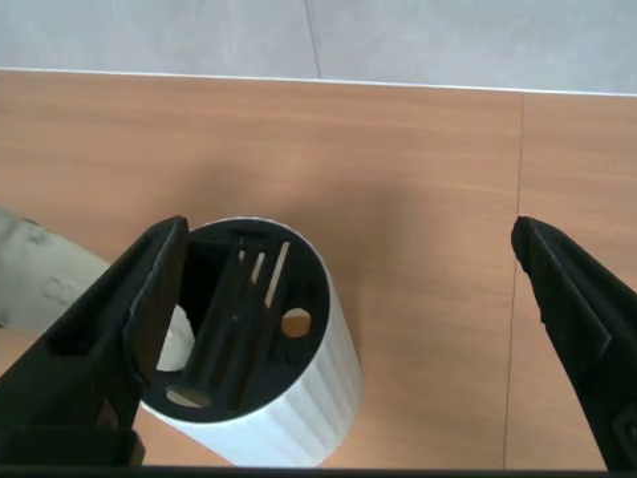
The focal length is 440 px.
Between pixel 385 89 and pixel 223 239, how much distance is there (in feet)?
1.580

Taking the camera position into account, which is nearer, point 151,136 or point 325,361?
point 325,361

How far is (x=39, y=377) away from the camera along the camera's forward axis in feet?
0.244

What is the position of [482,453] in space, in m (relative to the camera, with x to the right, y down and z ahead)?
(0.151, 0.198, 0.401)

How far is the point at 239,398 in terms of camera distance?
26.4 centimetres

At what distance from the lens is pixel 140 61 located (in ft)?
2.696

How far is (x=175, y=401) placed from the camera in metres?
0.267

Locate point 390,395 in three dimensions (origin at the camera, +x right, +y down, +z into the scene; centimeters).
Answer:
(7.3, 15.9, 44.5)

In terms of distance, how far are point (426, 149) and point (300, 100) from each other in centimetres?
24.0

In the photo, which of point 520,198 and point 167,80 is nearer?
point 520,198

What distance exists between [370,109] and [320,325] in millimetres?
500

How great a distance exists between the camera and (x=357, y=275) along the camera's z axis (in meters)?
0.533

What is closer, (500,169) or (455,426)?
(455,426)

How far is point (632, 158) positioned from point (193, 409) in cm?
63.2

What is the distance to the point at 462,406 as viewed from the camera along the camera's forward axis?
1.405 feet

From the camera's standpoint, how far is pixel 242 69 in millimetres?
773

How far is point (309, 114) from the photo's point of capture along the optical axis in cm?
72.9

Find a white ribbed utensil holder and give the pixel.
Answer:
(276, 385)
